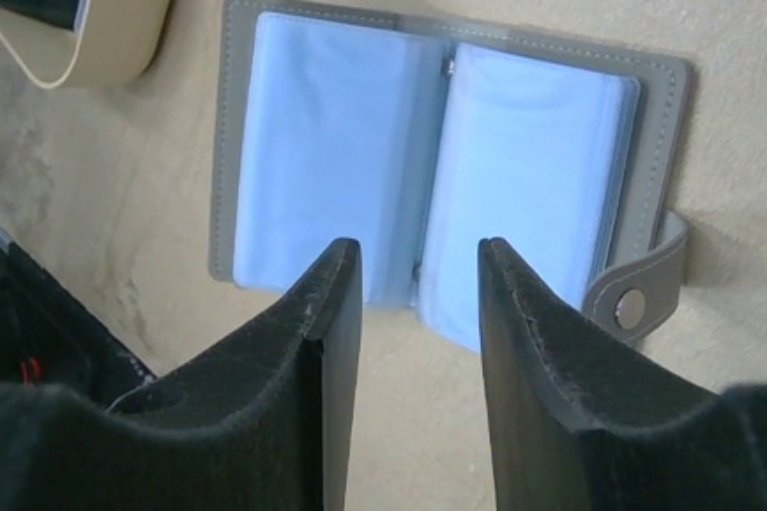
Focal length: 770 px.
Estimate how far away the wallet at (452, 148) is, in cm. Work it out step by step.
True span ~ 10.2 cm
Opposite edges: (432, 328), (467, 20)
Span in pixels = sqrt((467 - 432)**2 + (328 - 20)**2) = 310 px
Depth = focal length * true span / span in pixels = 770 * 10.2 / 310 = 25.3 cm
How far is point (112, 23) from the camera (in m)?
0.344
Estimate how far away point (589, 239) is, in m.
0.214
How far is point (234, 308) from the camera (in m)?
0.349
